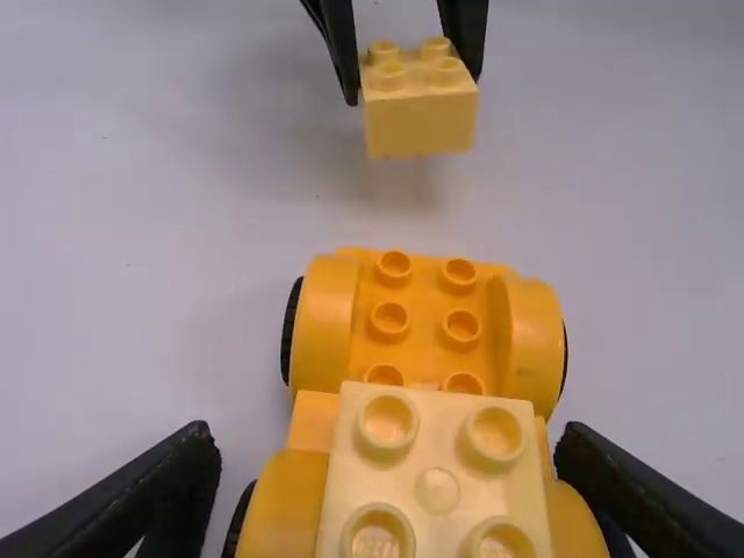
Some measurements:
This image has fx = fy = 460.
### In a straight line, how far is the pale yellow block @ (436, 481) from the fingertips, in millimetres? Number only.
31

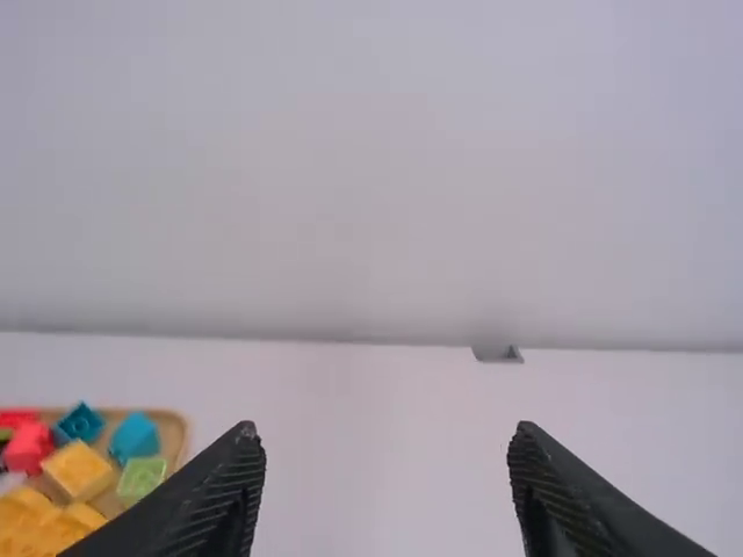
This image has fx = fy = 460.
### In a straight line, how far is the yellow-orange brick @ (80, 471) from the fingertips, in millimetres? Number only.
391

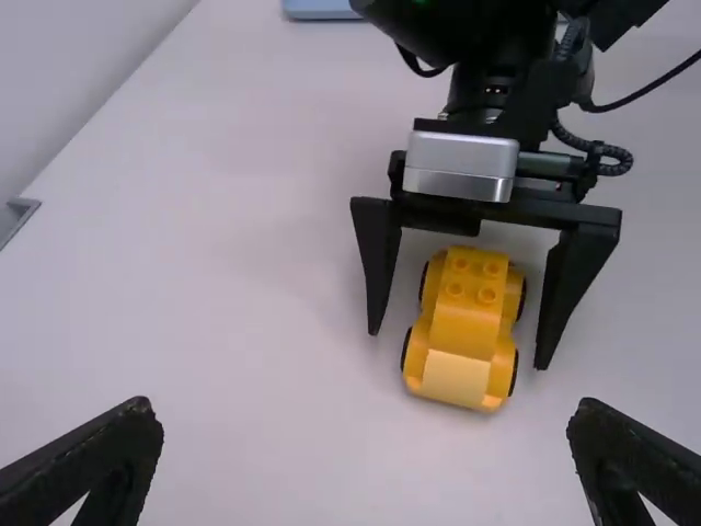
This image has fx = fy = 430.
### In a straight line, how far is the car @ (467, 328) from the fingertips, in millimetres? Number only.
129

